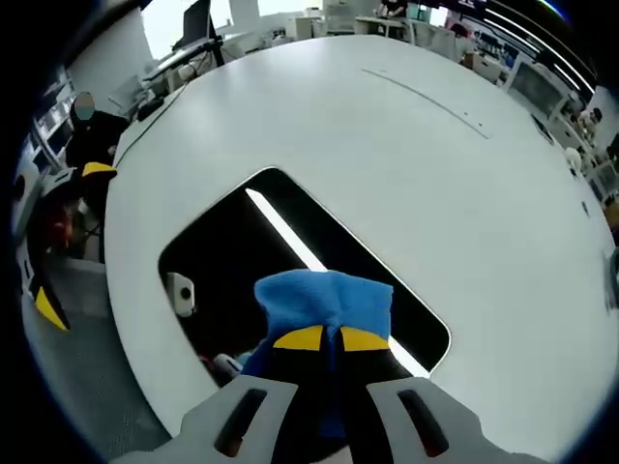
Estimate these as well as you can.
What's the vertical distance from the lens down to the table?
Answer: The camera is at 5.9 in.
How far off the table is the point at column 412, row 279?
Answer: It's 0.0 in up.
